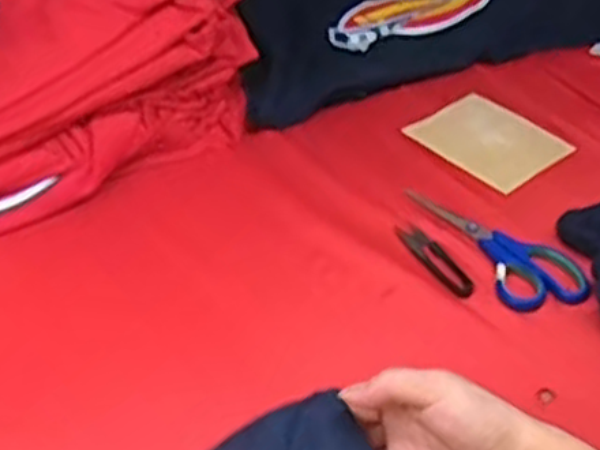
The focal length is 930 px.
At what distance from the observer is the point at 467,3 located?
1.038m

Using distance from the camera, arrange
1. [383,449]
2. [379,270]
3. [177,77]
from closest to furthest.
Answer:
[383,449], [379,270], [177,77]

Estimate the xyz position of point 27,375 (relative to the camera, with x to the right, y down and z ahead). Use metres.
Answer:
(-0.187, 0.107, 0.657)

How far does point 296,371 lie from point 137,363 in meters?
0.114

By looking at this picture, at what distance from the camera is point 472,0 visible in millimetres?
1038

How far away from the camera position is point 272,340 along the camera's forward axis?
67.4 centimetres

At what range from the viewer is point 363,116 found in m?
0.913

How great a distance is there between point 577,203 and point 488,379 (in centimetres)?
21.3

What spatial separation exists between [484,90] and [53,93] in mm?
429

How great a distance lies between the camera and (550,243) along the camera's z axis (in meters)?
0.745

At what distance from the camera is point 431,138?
86.6 cm

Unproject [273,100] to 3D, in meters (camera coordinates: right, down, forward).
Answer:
(-0.021, -0.112, 0.873)

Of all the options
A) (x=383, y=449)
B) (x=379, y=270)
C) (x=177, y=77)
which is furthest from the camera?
(x=177, y=77)

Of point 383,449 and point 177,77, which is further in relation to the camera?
point 177,77

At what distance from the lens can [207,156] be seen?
0.838 m

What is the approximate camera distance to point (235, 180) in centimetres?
81.7

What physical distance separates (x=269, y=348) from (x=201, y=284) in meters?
0.090

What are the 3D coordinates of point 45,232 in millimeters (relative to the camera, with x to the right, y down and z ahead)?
(-201, 9, 771)

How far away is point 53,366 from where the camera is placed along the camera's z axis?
0.666 meters

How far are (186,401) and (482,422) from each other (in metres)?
0.232

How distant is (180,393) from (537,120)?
478 mm
